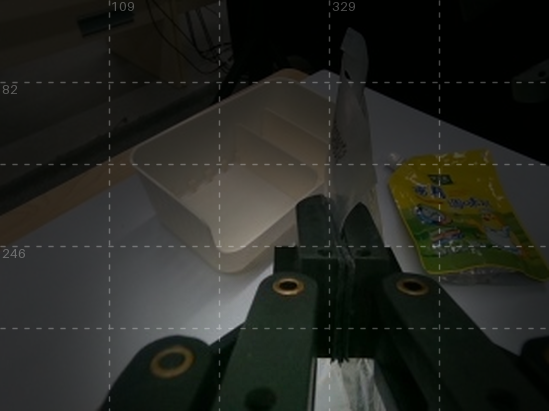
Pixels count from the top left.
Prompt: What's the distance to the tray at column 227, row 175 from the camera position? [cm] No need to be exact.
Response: Close to 48 cm.

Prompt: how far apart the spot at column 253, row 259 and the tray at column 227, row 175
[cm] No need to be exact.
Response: Roughly 14 cm in a straight line.

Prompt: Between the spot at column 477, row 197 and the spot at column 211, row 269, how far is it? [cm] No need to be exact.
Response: I'd say 34 cm.

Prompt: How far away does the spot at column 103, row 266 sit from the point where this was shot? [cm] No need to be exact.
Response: 39 cm.

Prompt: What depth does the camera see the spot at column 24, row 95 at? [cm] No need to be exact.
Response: 164 cm from the camera.

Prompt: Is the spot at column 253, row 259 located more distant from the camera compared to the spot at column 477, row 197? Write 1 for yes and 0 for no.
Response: 0

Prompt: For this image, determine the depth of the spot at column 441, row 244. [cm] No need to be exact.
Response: Maybe 38 cm.

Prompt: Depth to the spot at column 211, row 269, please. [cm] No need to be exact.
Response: It's about 39 cm away.

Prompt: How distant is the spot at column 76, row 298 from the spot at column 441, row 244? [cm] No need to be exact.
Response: My estimate is 37 cm.

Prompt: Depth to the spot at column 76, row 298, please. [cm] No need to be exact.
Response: Roughly 36 cm from the viewpoint.

